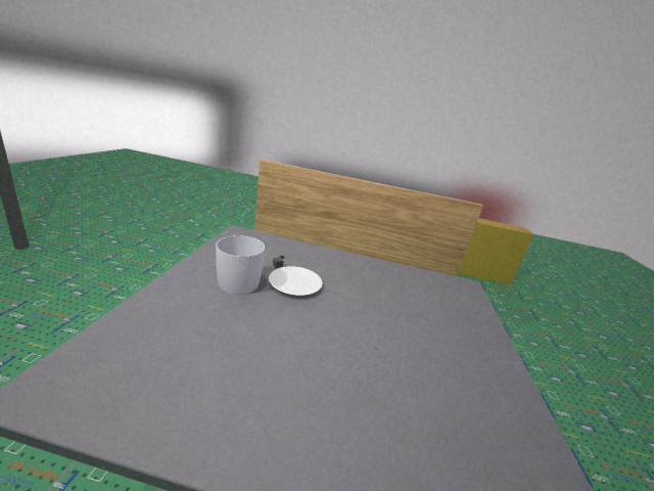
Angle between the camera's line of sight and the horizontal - 24 deg
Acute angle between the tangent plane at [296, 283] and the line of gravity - 90 deg
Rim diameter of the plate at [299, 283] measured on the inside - 16.8 centimetres
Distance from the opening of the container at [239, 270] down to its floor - 12.7 centimetres
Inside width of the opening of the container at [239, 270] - 13.5 centimetres
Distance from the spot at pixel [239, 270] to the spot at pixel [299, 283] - 21.8 centimetres
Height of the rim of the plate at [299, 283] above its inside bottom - 1.3 centimetres
